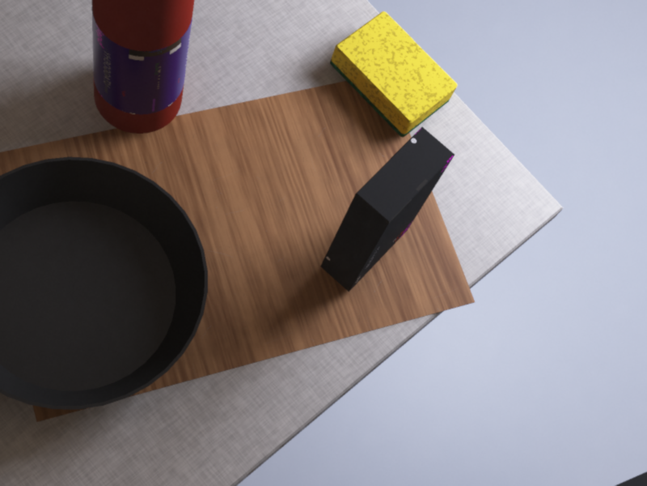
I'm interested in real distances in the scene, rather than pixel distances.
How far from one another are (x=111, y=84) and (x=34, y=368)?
10.58 inches

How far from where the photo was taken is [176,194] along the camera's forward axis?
1109 millimetres

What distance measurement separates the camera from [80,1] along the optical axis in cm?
117.2

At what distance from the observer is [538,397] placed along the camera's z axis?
1797 mm

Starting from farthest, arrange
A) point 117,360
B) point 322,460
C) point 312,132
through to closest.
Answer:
point 322,460
point 312,132
point 117,360

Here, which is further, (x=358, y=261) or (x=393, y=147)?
(x=393, y=147)

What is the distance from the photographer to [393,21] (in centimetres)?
118.9

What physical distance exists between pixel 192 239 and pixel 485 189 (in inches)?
12.54

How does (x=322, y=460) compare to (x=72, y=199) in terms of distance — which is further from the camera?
(x=322, y=460)

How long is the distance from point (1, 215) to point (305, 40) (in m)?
0.370

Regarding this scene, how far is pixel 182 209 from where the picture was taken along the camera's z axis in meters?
1.055

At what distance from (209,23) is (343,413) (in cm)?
74.6

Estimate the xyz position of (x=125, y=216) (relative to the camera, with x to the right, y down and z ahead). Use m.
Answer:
(-0.190, -0.025, 1.086)

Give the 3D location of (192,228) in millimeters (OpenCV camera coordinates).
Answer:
(-121, -14, 1050)

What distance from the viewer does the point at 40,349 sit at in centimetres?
102.4

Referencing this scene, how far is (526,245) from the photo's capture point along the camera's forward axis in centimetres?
189.6

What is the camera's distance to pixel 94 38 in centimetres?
102.0

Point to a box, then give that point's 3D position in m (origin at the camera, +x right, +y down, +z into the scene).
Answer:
(386, 208), at (0.052, -0.029, 0.948)
